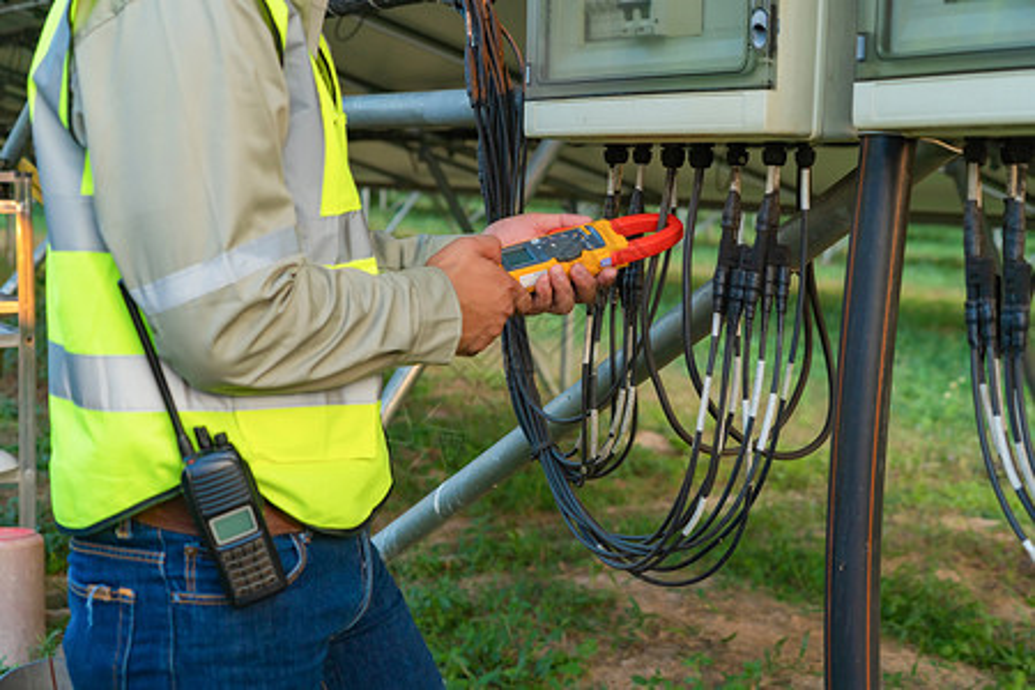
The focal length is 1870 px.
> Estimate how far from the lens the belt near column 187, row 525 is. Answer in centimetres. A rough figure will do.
175 centimetres.
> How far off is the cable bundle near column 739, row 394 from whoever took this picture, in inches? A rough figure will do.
90 inches.
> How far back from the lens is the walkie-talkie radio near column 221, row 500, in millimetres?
1702 millimetres.
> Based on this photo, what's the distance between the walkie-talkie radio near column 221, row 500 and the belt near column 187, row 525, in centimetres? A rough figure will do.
7 centimetres.
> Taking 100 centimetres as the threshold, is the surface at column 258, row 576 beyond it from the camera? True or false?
True.
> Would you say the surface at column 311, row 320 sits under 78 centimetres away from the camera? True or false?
False.
